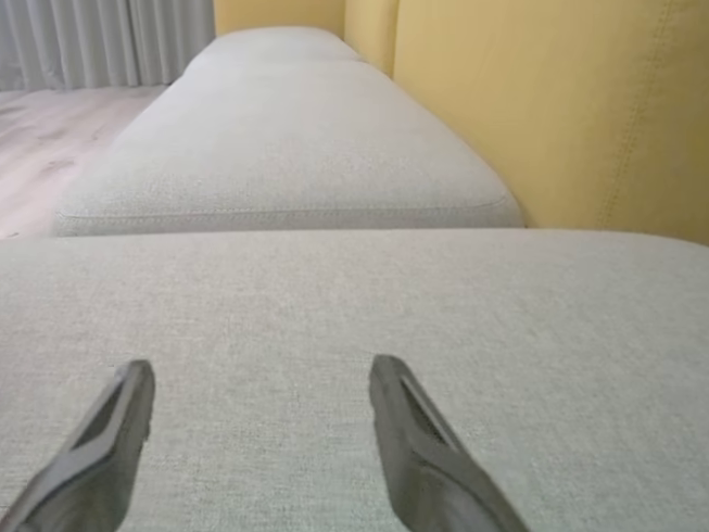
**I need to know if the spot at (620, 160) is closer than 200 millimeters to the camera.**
Nope.

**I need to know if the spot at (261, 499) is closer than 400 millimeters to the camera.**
Yep.

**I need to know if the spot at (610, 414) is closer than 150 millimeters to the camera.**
Nope.

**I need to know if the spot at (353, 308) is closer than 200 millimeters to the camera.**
Nope.

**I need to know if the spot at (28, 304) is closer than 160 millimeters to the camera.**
Nope.

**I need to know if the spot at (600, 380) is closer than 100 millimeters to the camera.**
Nope.

